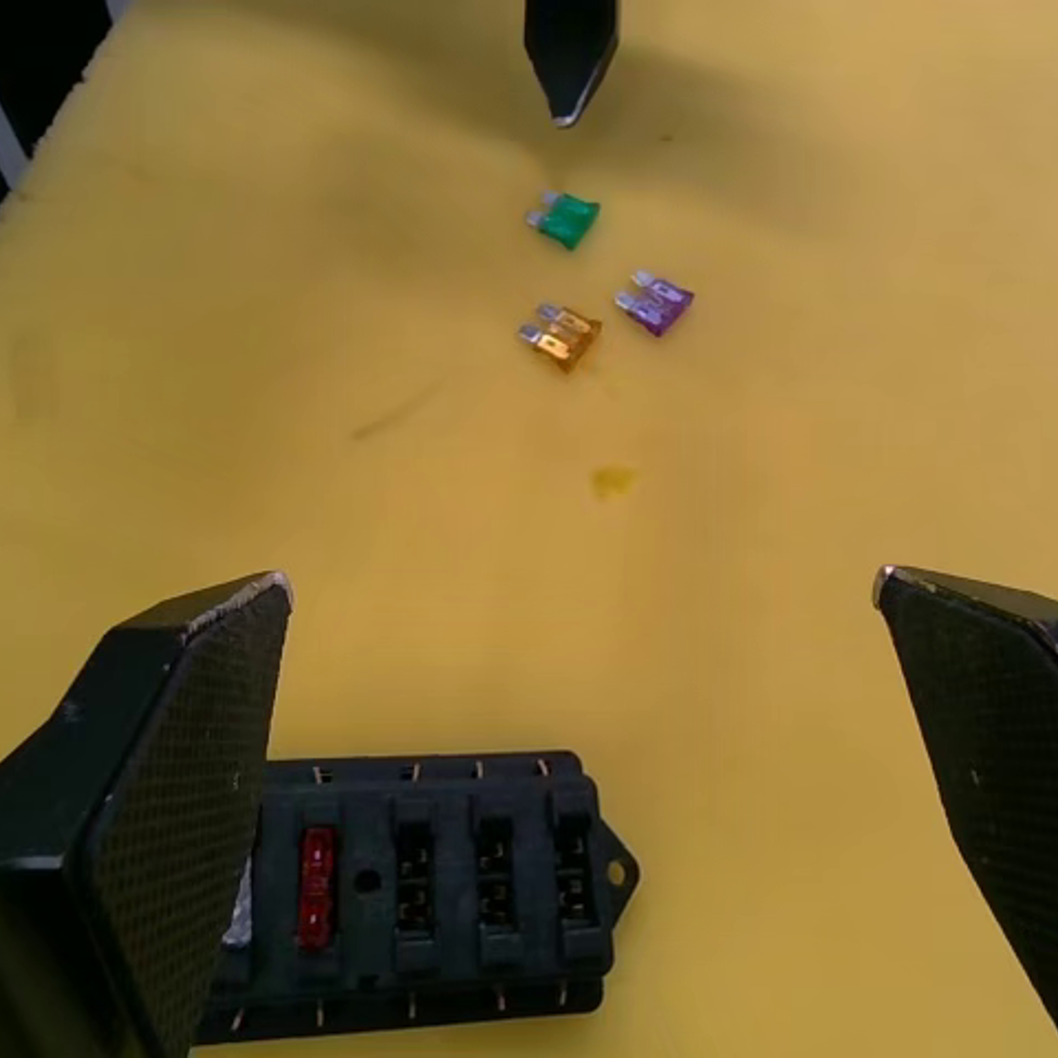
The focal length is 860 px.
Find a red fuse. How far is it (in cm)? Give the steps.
Position in the image: (316, 889)
Edges: (314, 951), (319, 828)
Size in the image = √((319 − 314)² + (951 − 828)²) = 123 px
Physical size ≈ 2.0 cm
Depth = focal length × physical size / size in the image = 860 × 2.0 / 123 = 14.0 cm
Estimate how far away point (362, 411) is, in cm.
22.1
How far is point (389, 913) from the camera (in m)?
0.150
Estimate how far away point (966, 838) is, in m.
0.086
